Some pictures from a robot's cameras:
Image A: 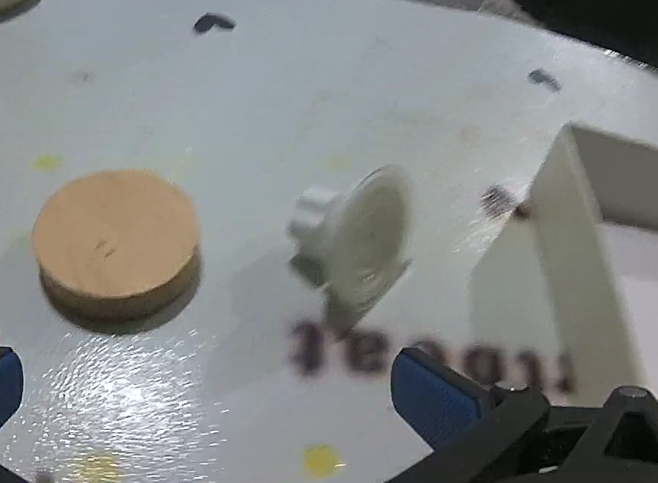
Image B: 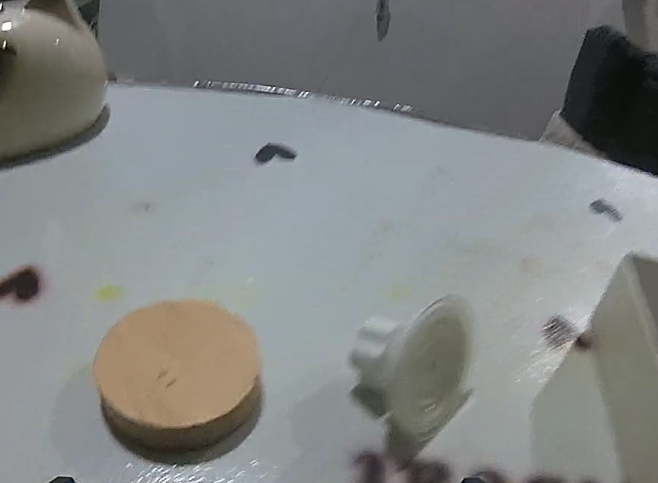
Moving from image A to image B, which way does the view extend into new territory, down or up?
Up

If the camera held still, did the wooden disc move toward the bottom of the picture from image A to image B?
Yes

